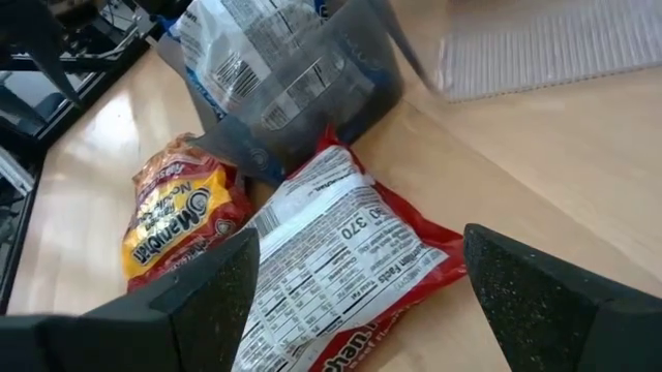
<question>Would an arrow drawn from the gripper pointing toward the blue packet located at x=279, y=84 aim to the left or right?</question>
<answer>left</answer>
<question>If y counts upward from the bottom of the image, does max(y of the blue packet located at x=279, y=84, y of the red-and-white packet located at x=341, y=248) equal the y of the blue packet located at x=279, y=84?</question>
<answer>yes</answer>
